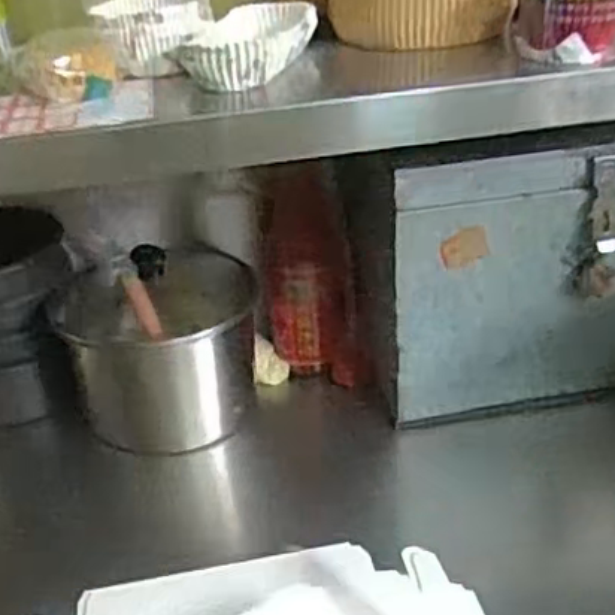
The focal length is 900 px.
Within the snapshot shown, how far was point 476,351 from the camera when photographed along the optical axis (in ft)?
2.678

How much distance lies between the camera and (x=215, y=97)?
684mm

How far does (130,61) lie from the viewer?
725 millimetres

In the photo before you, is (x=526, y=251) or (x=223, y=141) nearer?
(x=526, y=251)

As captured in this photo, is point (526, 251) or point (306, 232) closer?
point (526, 251)

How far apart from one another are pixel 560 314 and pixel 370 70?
0.861 ft

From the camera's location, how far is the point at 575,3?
67.7cm

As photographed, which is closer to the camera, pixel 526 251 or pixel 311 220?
pixel 526 251

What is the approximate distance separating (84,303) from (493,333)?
382 mm

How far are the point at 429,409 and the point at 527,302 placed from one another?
0.435 feet

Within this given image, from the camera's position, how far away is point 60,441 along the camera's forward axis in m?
0.892

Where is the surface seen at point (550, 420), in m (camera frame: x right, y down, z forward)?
(0.250, 0.117, 0.930)

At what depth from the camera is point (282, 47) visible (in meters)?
0.696

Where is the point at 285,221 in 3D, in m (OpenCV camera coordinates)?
(-0.021, -0.078, 0.881)

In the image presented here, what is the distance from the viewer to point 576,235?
2.538 feet

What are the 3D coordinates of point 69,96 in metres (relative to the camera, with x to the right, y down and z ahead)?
(-0.171, -0.148, 0.677)

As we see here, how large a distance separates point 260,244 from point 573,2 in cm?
35.4

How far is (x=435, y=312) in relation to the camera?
2.572ft

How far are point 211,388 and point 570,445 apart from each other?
0.373 m

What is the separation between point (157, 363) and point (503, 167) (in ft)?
1.148

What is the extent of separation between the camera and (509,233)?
30.13 inches
